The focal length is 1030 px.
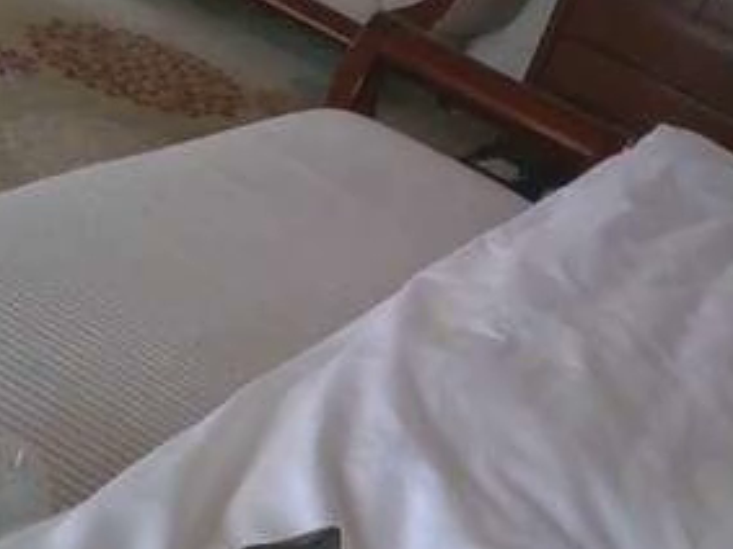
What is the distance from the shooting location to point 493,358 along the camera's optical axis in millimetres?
699

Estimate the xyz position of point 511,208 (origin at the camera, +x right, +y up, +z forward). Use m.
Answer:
(0.223, 0.100, 1.549)

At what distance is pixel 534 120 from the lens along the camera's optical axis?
1612 millimetres

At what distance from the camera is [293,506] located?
492 millimetres

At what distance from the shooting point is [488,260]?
2.981ft

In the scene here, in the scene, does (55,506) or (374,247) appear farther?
(374,247)

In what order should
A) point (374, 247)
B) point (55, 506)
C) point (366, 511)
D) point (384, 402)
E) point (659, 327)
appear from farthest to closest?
point (374, 247)
point (659, 327)
point (55, 506)
point (384, 402)
point (366, 511)

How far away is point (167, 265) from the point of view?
40.21 inches

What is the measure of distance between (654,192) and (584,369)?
1.893 ft

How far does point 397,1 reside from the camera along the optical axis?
9.903 feet

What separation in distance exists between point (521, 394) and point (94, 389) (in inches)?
13.56

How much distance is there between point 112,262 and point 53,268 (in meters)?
0.057

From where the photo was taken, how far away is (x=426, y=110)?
3382 mm

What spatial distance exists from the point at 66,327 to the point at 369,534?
0.455 metres

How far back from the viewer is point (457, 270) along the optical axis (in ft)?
2.897

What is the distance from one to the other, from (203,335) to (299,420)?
0.368m

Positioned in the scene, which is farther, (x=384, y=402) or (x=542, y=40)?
(x=542, y=40)

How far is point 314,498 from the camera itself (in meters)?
0.500

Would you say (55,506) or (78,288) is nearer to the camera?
(55,506)

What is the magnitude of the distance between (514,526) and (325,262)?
2.108ft

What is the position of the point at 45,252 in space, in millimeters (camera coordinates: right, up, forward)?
(-283, 18, 968)

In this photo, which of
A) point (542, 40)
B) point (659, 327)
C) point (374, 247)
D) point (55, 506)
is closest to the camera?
point (55, 506)

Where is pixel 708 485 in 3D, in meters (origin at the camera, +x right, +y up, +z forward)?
(0.221, -0.137, 0.635)
